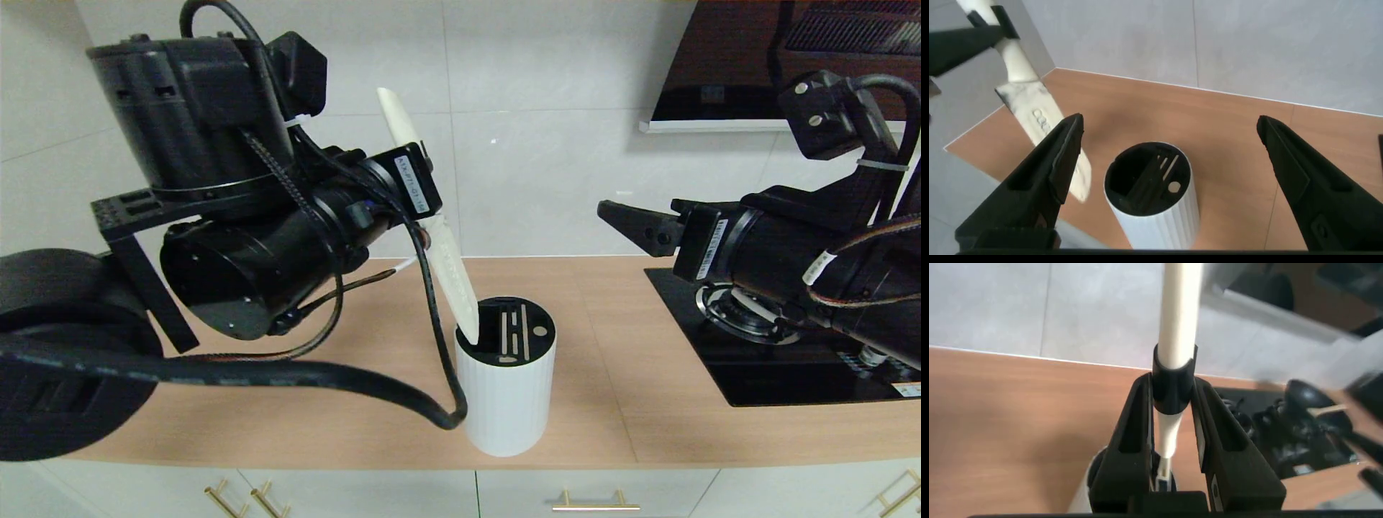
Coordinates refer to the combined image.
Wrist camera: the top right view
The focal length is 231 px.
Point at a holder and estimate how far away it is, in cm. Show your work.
Pixel: (1155, 202)
Opposite edges: (1109, 203), (1195, 191)
Size in pixels = sqrt((1195 - 1109)**2 + (203 - 191)**2) = 87 px
True size ~ 13.8 cm
Distance from the camera = focal length * true size / size in pixels = 231 * 13.8 / 87 = 36.6 cm
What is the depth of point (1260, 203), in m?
0.524
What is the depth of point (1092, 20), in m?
0.912
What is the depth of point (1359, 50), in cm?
54.4
